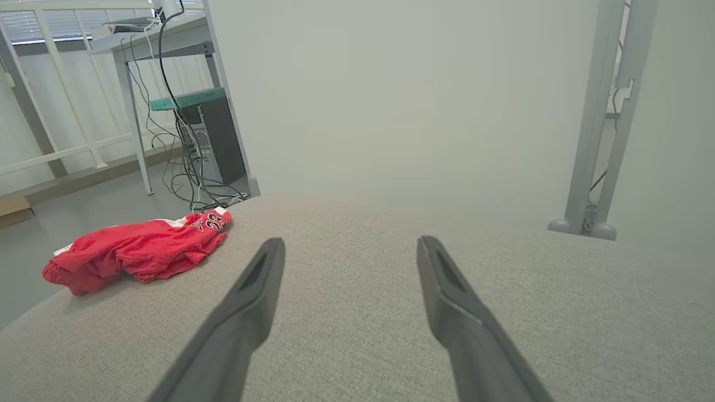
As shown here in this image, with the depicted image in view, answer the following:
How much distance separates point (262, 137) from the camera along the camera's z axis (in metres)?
1.071

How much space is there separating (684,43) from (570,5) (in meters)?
0.168

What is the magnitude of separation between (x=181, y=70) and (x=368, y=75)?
248.6cm

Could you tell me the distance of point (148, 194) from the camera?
1.951 meters

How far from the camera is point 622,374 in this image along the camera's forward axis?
203 mm

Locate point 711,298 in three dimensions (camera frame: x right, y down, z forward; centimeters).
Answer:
(28.8, 7.9, 26.0)

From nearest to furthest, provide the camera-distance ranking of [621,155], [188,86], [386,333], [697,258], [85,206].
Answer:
[386,333], [697,258], [621,155], [85,206], [188,86]

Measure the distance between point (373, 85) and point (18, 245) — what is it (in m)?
1.917

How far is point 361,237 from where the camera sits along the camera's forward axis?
0.405 metres

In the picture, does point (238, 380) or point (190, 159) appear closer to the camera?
point (238, 380)

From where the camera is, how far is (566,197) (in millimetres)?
647

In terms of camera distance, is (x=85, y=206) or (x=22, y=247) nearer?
(x=22, y=247)

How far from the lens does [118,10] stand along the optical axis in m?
2.252

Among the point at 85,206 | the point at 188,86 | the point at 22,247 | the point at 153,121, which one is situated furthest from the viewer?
the point at 188,86

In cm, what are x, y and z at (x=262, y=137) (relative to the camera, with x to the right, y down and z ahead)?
(-31.1, -20.7, 107.1)

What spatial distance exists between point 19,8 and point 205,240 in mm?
2599

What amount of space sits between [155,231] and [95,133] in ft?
8.357

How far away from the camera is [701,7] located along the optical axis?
0.458 metres

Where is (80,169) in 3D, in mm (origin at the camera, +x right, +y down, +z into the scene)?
(-1964, -229, 2241)

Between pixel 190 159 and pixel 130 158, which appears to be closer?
pixel 190 159

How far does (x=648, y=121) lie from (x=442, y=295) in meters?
0.662

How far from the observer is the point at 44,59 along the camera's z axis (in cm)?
198.0

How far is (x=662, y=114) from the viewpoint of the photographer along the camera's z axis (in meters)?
0.528
